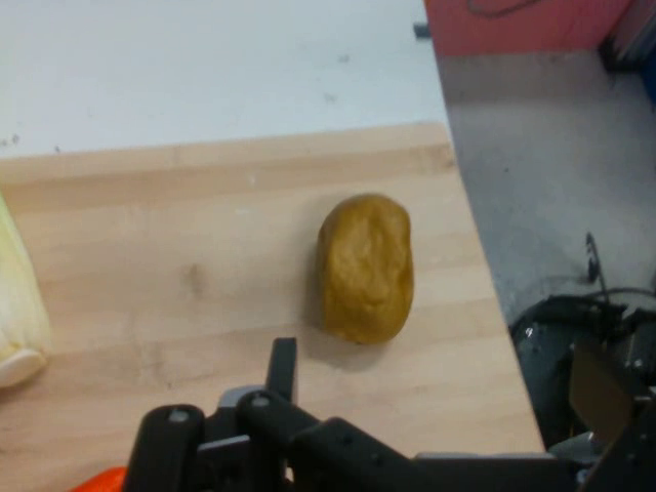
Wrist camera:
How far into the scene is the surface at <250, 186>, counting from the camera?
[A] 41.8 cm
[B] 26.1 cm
A
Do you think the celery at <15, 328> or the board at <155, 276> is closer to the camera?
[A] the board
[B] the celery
B
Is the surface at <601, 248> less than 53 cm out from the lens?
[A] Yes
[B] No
B
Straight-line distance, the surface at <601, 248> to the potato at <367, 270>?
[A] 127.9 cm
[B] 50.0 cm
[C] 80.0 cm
C
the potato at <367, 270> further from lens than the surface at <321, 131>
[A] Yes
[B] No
B
